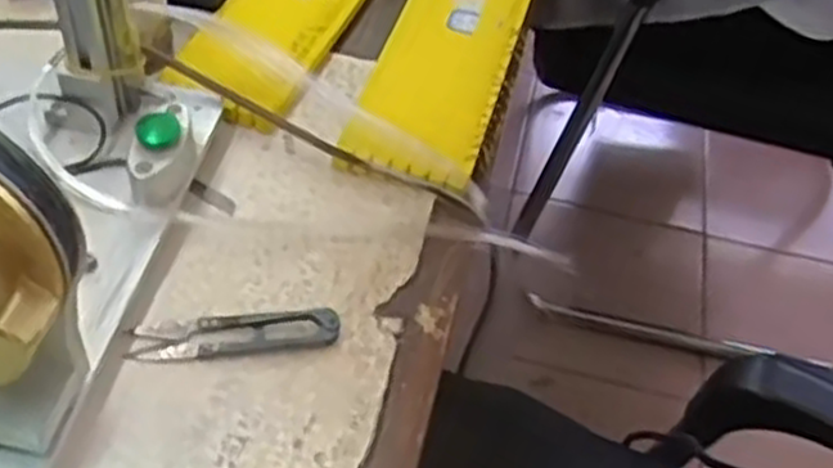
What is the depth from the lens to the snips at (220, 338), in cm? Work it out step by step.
Edge pixels: (131, 347), (340, 326)
Actual size across the line of sight ≈ 10.4 cm
Size in pixels = √((340 − 131)² + (347 − 326)²) = 210 px
Focal length ≈ 930 px
Distance = focal length × actual size ÷ size in pixels = 930 × 10.4 ÷ 210 = 46.1 cm
